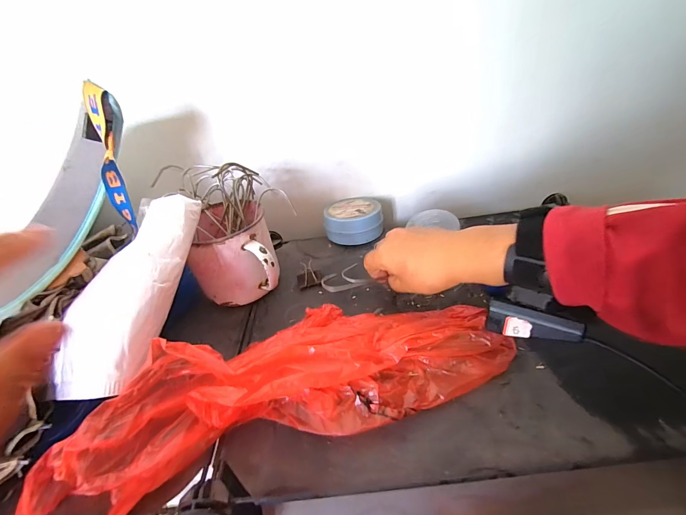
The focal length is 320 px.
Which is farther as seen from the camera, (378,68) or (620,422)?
(378,68)

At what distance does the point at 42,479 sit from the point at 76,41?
50.8cm

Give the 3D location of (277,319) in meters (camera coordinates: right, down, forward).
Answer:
(-0.078, 0.074, 0.385)

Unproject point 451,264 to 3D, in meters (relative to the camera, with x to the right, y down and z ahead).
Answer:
(0.099, 0.006, 0.294)

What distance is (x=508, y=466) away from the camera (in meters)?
0.237

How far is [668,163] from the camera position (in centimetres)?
57.4

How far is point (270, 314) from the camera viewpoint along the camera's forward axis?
392mm

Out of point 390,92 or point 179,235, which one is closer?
point 179,235

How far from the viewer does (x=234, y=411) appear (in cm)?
26.1

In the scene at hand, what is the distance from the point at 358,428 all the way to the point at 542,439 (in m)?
0.141

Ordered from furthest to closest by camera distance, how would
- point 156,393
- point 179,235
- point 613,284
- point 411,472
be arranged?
point 179,235
point 156,393
point 411,472
point 613,284

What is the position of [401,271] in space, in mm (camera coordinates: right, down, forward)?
(60, 15, 333)

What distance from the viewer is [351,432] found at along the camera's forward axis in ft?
0.842

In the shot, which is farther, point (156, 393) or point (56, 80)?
point (56, 80)

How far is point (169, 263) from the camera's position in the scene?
11.99 inches

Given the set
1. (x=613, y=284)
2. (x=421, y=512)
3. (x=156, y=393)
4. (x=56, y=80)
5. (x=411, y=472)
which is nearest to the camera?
(x=613, y=284)

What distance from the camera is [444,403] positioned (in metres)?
0.284

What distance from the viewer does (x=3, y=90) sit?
1.318ft

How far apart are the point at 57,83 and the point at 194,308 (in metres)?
0.367

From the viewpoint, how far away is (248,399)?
0.798 ft

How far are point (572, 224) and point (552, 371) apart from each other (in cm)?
15.1

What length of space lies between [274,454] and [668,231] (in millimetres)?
308

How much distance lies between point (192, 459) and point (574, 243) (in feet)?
1.067
